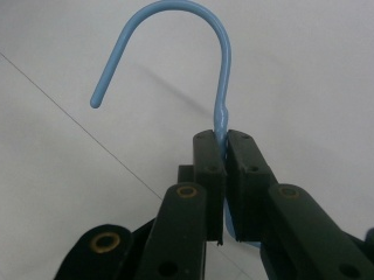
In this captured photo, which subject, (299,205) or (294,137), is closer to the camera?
(299,205)

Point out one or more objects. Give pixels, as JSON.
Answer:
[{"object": "hanger", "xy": [222, 40]}]

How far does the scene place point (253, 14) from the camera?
17.9 centimetres

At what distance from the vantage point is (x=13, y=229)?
156 millimetres

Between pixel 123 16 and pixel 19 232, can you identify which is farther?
pixel 123 16

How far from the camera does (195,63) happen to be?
17.3 cm

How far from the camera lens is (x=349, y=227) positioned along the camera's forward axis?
139mm

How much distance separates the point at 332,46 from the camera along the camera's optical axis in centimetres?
16.7

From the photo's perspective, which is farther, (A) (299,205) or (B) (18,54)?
(B) (18,54)

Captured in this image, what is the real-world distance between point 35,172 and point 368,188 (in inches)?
8.00

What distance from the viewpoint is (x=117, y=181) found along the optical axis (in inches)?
6.21

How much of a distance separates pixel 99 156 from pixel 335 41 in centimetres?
17.5

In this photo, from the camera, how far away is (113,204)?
0.155 m

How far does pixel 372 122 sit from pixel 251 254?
11.0cm

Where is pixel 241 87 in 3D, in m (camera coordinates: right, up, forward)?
(0.036, 0.035, 0.166)

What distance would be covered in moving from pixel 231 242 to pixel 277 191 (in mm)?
86

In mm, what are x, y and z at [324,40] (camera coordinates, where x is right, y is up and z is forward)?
(94, 68, 169)

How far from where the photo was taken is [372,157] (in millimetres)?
147
